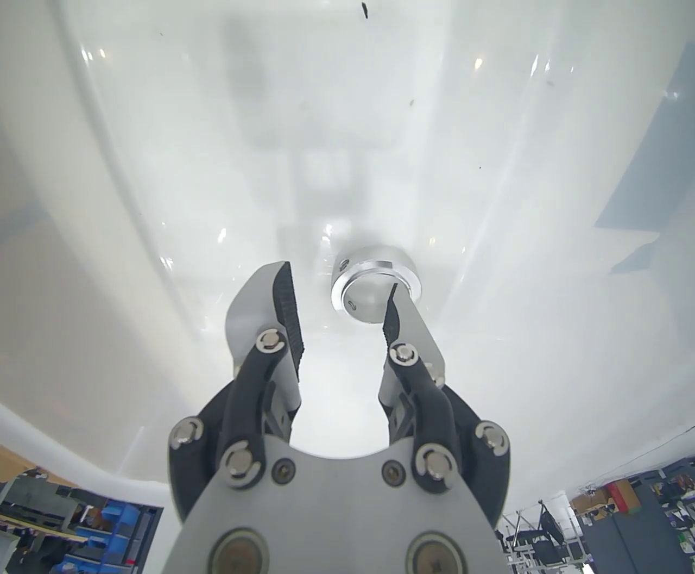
the spot at pixel column 109, row 344 to the metal collar @ column 360, row 282 depth separation ... 2.9 cm
